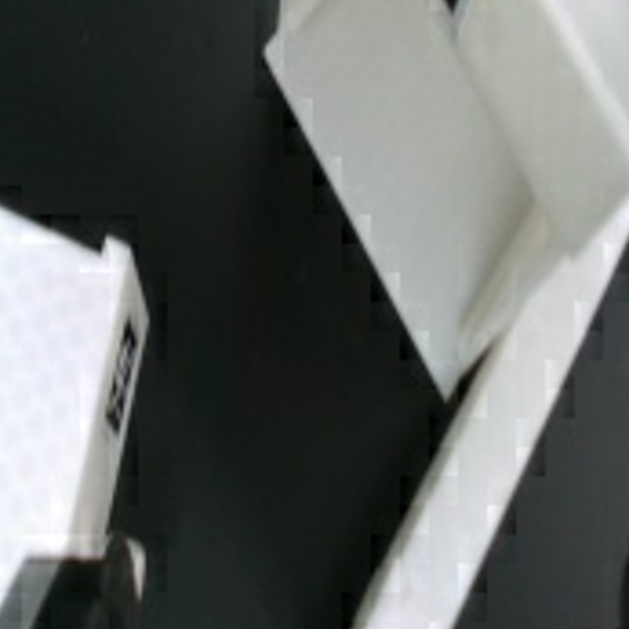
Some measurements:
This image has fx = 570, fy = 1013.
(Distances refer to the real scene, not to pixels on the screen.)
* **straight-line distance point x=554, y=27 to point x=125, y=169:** 17cm
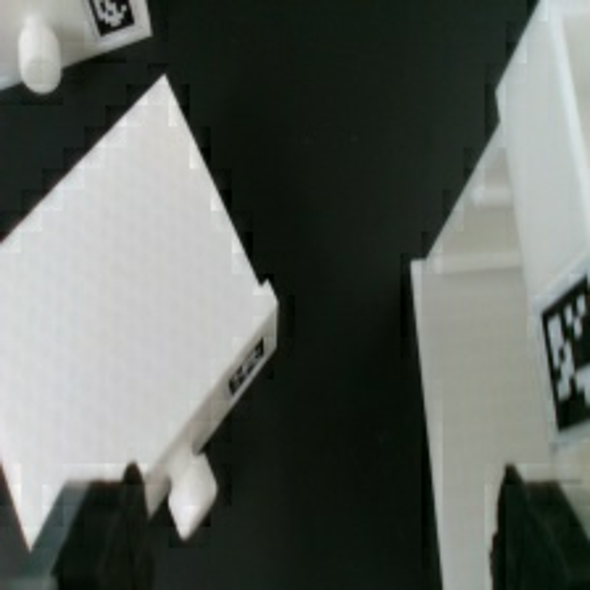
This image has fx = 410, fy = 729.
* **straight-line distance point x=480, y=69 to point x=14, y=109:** 28cm
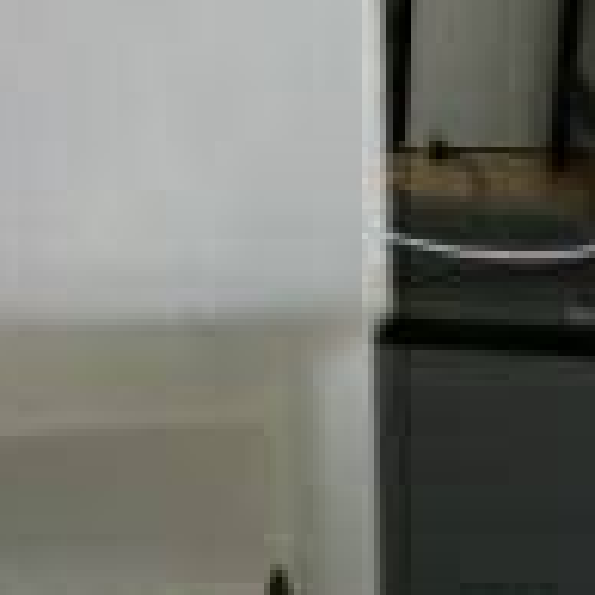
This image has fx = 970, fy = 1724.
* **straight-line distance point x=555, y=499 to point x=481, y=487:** 2cm
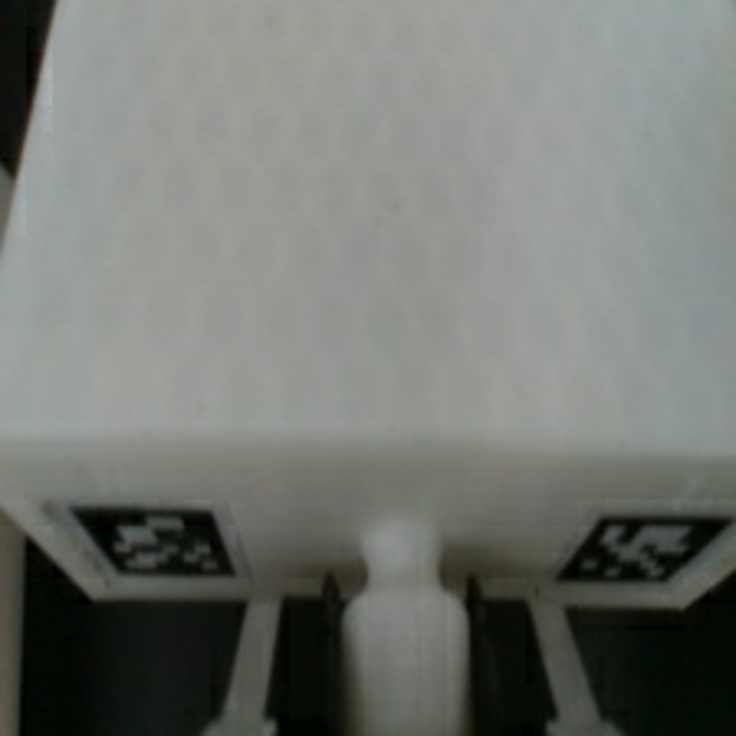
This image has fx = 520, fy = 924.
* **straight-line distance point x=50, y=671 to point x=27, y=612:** 1cm
